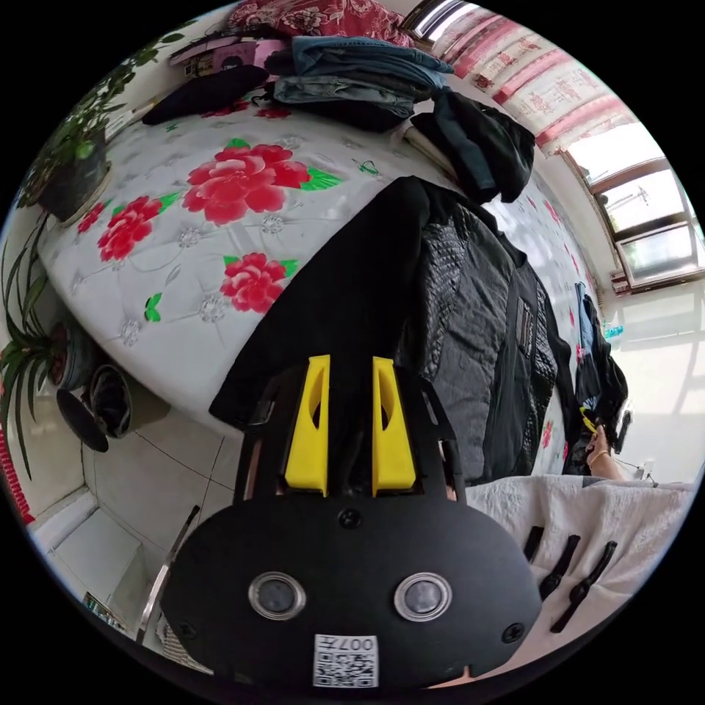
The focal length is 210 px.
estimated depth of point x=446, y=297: 0.279 metres
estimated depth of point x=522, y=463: 0.315 metres
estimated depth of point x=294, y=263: 0.228 metres
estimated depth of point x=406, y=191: 0.274 metres
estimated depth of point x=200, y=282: 0.188 metres
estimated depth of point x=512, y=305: 0.351 metres
